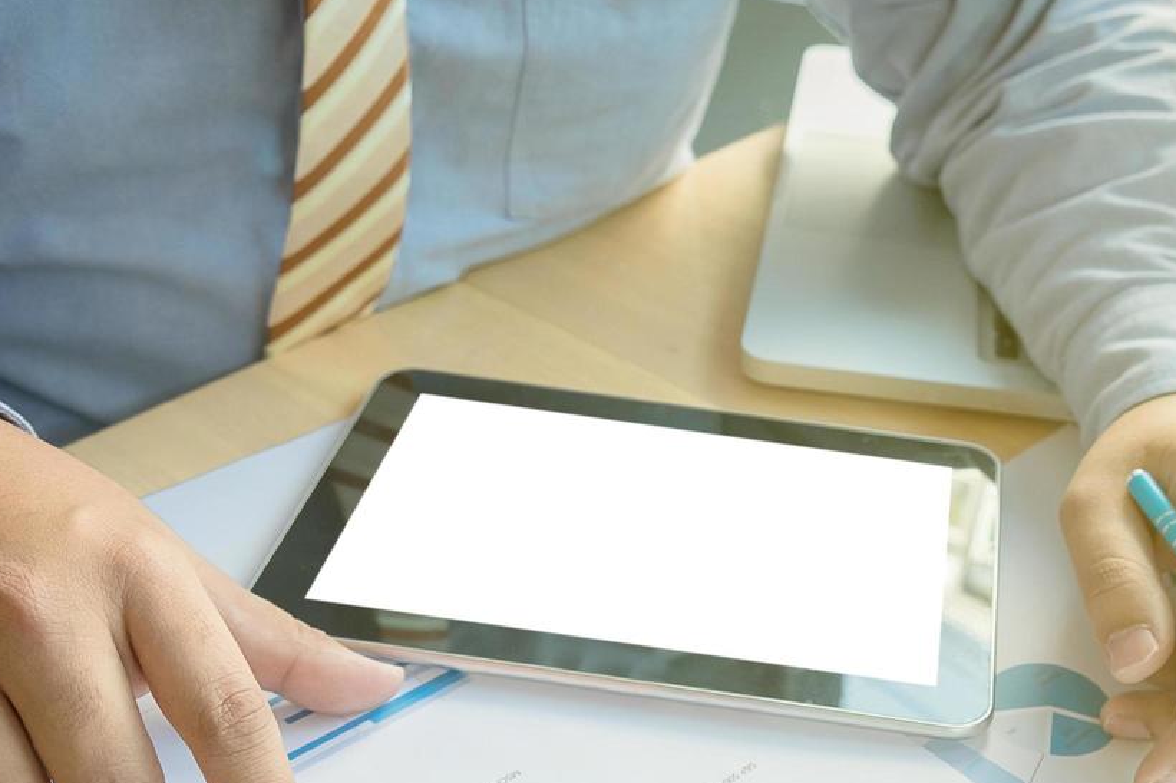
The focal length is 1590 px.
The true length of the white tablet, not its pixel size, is 23 centimetres.
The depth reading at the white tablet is 52 centimetres.
